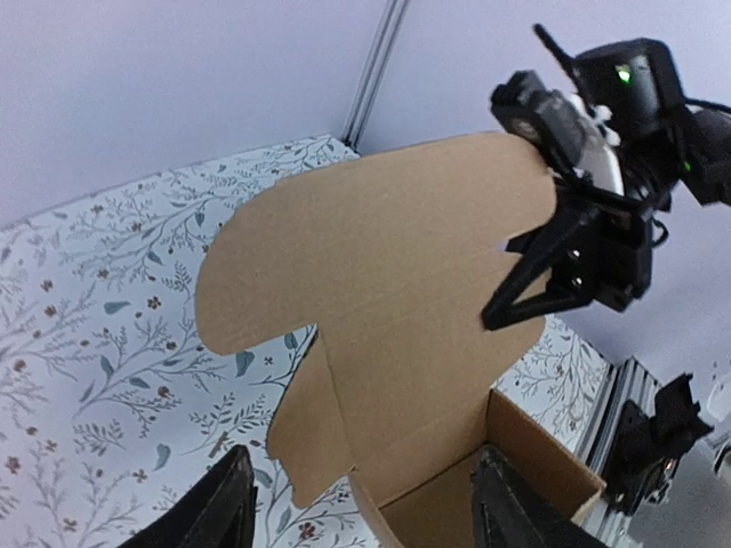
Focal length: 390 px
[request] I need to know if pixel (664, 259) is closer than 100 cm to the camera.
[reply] yes
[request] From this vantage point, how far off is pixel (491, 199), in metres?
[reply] It's roughly 0.172 m from the lens.
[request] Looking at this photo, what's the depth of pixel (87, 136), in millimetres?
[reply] The depth is 415 mm.
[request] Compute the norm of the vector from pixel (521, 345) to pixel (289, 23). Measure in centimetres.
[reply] Roughly 57.7 cm in a straight line.
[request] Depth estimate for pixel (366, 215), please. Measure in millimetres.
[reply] Pixel (366, 215) sits about 145 mm away.
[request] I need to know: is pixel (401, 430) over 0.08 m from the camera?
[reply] yes
